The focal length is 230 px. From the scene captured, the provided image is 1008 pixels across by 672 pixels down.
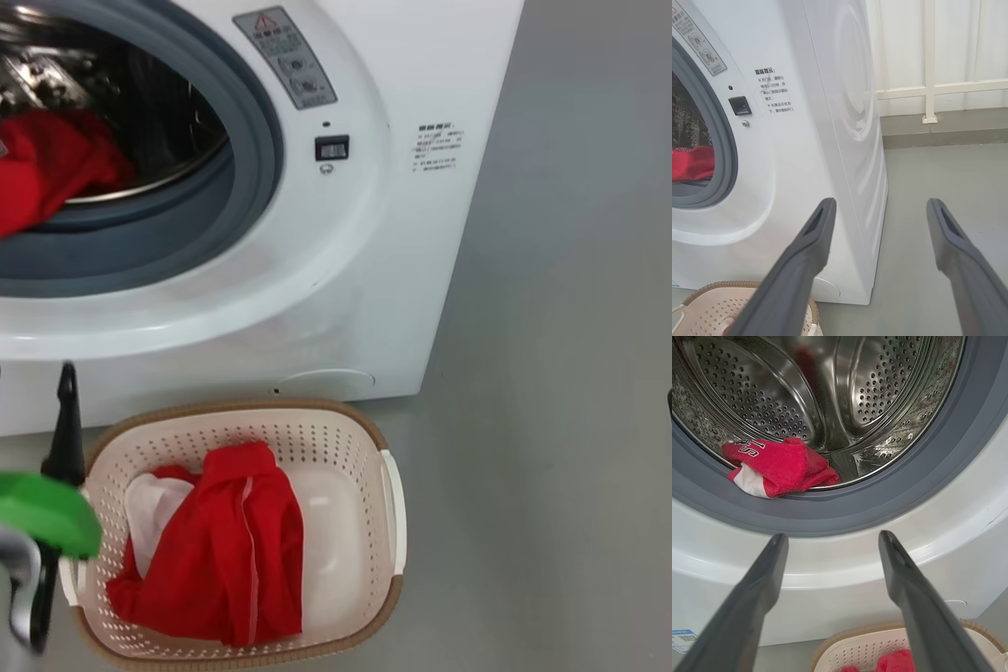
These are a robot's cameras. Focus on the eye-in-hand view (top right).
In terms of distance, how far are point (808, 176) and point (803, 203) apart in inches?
1.95

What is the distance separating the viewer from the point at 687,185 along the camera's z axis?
46.6 cm

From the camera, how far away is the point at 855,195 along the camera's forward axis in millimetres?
392

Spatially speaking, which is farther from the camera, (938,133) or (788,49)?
(938,133)

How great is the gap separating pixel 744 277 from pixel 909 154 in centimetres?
74.9

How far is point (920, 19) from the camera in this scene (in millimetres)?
825

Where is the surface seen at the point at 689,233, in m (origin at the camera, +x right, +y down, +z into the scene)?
(-0.289, 0.127, 0.479)

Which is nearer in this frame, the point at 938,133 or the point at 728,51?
the point at 728,51

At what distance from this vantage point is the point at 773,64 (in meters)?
0.231

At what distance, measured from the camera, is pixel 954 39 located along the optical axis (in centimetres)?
86.0

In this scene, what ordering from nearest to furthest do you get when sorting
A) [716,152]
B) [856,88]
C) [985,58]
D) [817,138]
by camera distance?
[817,138]
[716,152]
[856,88]
[985,58]

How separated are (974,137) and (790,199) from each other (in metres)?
0.875

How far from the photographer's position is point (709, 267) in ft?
1.689

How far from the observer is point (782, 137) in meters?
0.276

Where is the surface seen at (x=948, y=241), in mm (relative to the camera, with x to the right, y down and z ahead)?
(36, 24, 71)

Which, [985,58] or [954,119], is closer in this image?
[985,58]

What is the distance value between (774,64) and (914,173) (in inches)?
28.25

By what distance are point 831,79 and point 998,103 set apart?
41.41 inches

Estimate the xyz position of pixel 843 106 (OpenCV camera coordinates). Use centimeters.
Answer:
(0.5, -9.1, 34.4)

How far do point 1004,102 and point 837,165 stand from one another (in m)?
1.075

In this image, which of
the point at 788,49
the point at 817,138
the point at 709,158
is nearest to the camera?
the point at 788,49

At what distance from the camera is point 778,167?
0.304 meters

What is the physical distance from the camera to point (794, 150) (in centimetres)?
28.2
